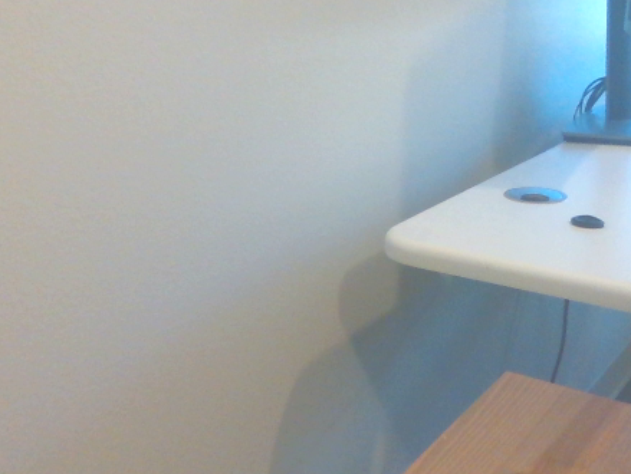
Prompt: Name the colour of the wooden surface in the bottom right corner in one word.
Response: Brown

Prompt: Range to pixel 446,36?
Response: 38.5 inches

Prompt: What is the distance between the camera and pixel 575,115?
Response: 50.0 inches

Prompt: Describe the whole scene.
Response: A white tabletop with rounded corners juts in from the right, with a round grommet, a small dark object and a dark stand on it. A brown wood-grain surface sits lower down in the bottom right corner. The rest of the view is mostly a plain pale wall with bluish light and soft shadows on the right.

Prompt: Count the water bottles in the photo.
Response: There are no water bottles in the photo.

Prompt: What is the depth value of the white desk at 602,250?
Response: 30.3 inches

